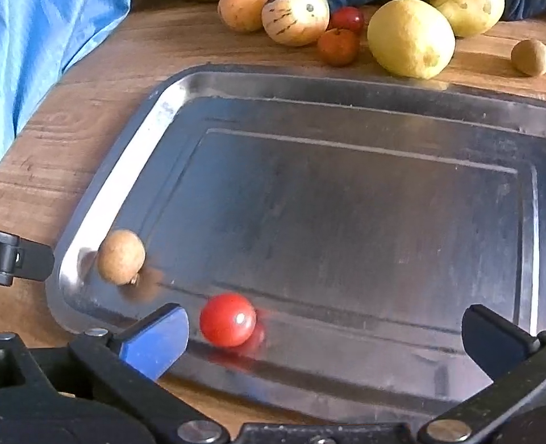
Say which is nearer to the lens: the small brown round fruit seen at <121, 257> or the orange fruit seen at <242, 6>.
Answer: The small brown round fruit.
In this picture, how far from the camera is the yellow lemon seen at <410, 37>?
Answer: 9.0 inches.
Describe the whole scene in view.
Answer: A shiny dark metal tray sits on a wooden surface, with a small red round item and a small tan round item near its lower left. More round, fruit-like items in yellow, orange, red and tan lie beyond the tray. Black gripper parts show along the bottom, and some light blue material is in the upper left corner.
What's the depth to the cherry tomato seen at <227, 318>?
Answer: 7.3 inches.
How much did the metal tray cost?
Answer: The photo doesn't show what the tray cost, so I can't tell.
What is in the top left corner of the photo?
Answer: It is a piece of light blue, wrinkled sheet-like material.
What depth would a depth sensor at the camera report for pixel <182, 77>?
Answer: 11.5 inches.
